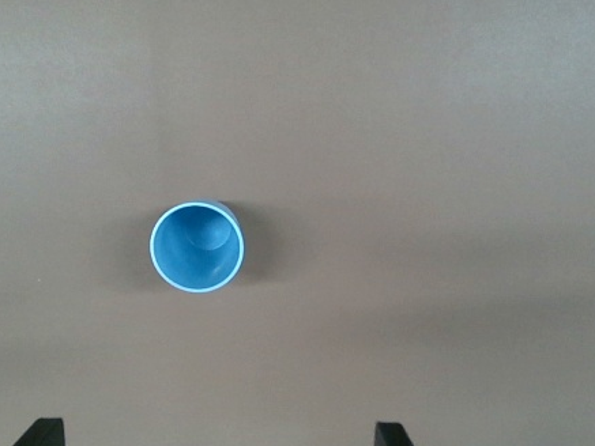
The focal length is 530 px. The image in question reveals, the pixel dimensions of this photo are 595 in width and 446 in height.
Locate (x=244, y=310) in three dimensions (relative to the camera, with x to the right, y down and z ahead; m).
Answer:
(-0.058, 0.095, 0.562)

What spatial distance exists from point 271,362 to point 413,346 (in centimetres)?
15.6

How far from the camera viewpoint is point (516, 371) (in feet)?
1.960

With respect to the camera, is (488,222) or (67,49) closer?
(67,49)

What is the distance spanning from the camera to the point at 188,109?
523 mm

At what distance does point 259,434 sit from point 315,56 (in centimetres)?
41.3

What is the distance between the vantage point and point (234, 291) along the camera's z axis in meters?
0.558

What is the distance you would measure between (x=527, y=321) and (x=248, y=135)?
1.191 feet

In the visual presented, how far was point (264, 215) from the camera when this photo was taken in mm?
547

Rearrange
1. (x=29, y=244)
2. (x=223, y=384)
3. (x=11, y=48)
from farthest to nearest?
1. (x=223, y=384)
2. (x=29, y=244)
3. (x=11, y=48)

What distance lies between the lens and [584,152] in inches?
22.11

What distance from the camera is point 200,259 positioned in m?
0.529

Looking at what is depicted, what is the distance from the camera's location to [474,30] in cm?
53.3

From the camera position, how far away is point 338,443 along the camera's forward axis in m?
0.596

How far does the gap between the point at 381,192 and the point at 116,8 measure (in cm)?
31.9

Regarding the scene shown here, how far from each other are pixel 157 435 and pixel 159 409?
33 millimetres

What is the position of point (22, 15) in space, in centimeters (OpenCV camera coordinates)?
(-26.6, -20.1, 49.6)

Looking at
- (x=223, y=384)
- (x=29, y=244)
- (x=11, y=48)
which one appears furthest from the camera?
(x=223, y=384)

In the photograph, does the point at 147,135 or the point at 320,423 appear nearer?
the point at 147,135

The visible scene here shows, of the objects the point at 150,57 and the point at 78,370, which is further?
the point at 78,370

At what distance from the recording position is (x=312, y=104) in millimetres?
532

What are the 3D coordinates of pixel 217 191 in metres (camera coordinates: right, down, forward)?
(-0.083, -0.033, 0.539)

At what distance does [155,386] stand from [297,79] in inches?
14.26
